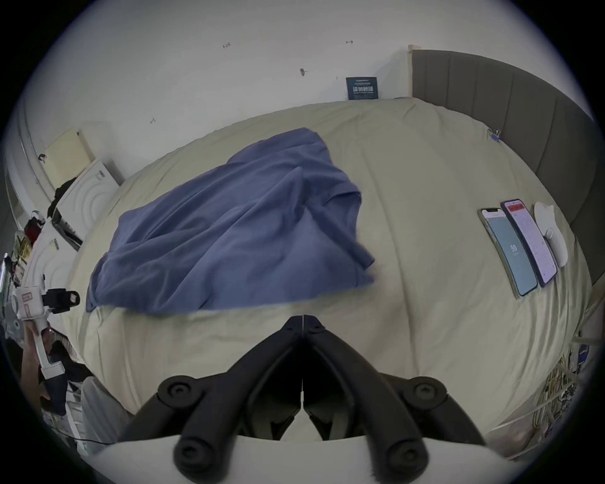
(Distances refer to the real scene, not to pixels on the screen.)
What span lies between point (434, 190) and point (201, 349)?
371 millimetres

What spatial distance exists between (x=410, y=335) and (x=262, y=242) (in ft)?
0.61

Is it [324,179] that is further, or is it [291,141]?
[291,141]

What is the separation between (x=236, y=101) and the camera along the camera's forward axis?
2.431ft

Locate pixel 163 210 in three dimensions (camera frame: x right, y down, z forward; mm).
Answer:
(-299, -67, 304)

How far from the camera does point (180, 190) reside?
1.059 ft

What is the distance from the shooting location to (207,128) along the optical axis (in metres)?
0.83

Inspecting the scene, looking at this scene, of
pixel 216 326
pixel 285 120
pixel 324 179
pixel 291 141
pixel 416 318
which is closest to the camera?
pixel 416 318

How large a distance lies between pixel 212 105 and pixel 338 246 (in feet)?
3.59

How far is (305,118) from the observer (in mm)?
504

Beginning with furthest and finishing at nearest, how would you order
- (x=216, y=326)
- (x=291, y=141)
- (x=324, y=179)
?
(x=291, y=141) > (x=324, y=179) > (x=216, y=326)

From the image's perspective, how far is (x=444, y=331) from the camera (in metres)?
0.12

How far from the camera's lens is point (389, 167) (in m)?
0.26

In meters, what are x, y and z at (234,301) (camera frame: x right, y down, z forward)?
(-0.075, 0.065, 0.181)

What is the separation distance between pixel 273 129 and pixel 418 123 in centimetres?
43.3

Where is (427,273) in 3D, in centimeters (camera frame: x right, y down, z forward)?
(13.1, 3.2, 15.7)

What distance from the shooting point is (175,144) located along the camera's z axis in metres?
0.87

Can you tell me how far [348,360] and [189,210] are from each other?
0.33 m

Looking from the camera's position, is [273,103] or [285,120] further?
[273,103]

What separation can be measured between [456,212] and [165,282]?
42.6 centimetres

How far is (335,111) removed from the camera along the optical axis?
51.3 cm

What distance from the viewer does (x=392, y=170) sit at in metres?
0.26

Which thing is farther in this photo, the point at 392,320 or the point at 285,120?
the point at 285,120
